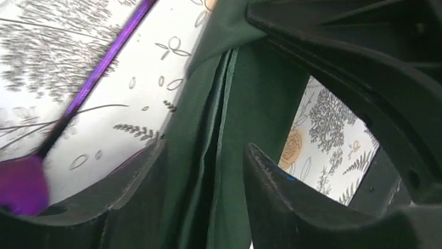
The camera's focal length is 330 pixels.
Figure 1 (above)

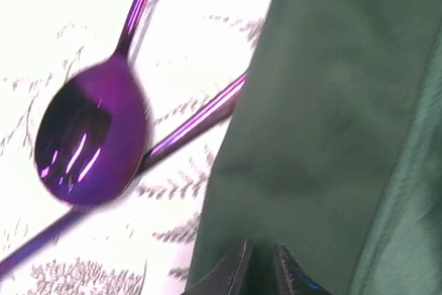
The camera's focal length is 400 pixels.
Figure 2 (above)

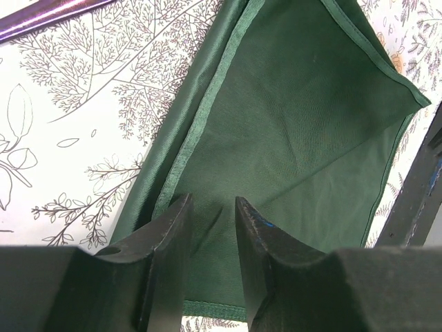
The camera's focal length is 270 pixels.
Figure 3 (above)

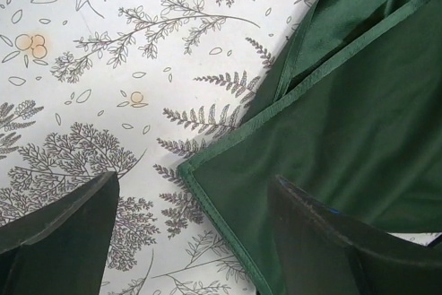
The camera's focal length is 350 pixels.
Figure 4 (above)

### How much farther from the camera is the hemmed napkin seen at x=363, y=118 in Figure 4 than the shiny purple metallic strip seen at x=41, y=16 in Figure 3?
5.1 inches

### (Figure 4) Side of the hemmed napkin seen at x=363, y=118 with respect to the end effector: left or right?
right

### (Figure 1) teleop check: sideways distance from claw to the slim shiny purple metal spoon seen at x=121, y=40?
left by 1.5 inches

